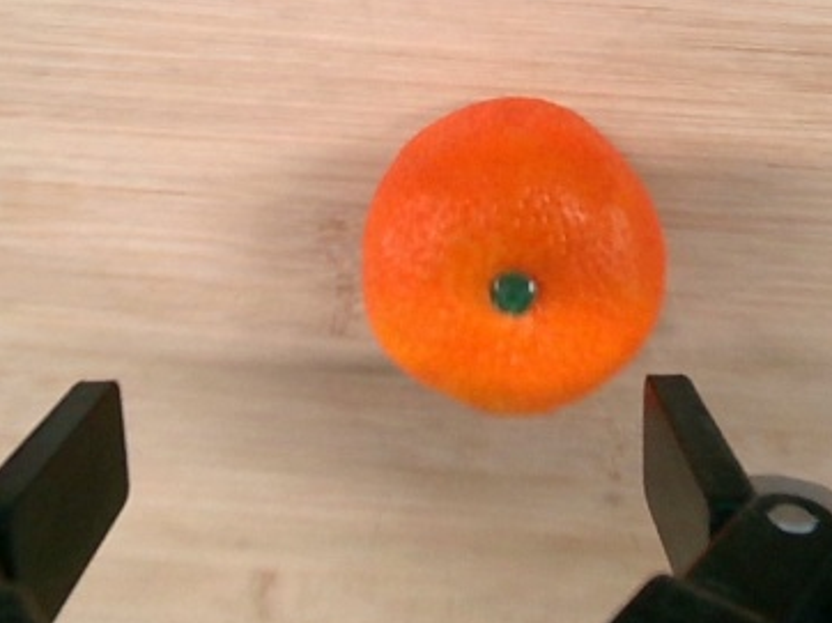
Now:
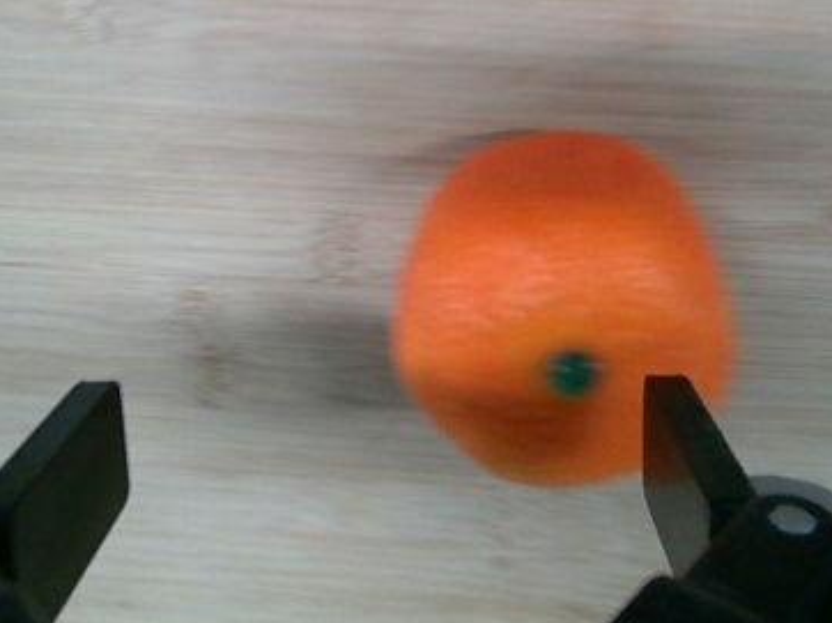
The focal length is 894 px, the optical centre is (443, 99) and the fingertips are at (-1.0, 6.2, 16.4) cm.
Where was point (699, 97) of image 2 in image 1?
[810, 35]
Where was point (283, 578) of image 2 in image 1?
[401, 516]
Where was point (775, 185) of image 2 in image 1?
out of view
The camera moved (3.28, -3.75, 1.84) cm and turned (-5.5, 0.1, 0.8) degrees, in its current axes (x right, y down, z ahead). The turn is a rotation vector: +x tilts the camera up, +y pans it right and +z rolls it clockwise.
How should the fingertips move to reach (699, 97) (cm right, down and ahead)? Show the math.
Match in image 1: (810, 35)
Lens distortion: small
With the camera's turn undone = (810, 35) rotated by (5.5, -0.1, -0.8) degrees = (811, -57)
Shift in y = -57 - 97 = -154 px
Pixels from centre = -57 - 99 = -156 px
Depth = (focal length * move down - pixels from centre * move ahead) / shift = (894 * (-3.75) - (-156) * 1.84) / (-154) = (-3352.5 - (-287.04)) / (-154) = -3065.46 / (-154) = 19.9 cm
Right of the camera = (x - centre x) * depth / focal length = (699 - 443) * 19.9 / 894 = 5.7 cm
Down from the camera = (y - centre y) * depth / focal length = (97 - 99) * 19.9 / 894 = 0.0 cm
Offset = (right, down, depth) - fingertips = (5.7, 0.0, 19.9) - (-1.0, 6.2, 16.4) = (6.7, -6.2, 3.5) cm
Is that point where the fingertips would close? no
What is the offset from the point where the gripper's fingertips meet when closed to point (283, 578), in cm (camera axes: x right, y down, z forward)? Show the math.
Match in image 1: (401, 516)
Lens distortion: small
With the camera's turn undone = (401, 516) rotated by (5.5, -0.1, -0.8) degrees = (406, 416)
Shift in y = 416 - 578 = -162 px
Pixels from centre = 416 - 99 = 317 px
Depth = (focal length * move down - pixels from centre * move ahead) / shift = (894 * (-3.75) - 317 * 1.84) / (-162) = (-3352.5 - 583.28) / (-162) = -3935.78 / (-162) = 24.3 cm
Right of the camera = (x - centre x) * depth / focal length = (283 - 443) * 24.3 / 894 = -4.3 cm
Down from the camera = (y - centre y) * depth / focal length = (578 - 99) * 24.3 / 894 = 13.0 cm
Offset = (right, down, depth) - fingertips = (-4.3, 13.0, 24.3) - (-1.0, 6.2, 16.4) = (-3.3, 6.8, 7.9) cm
Is that point where the fingertips would close? no
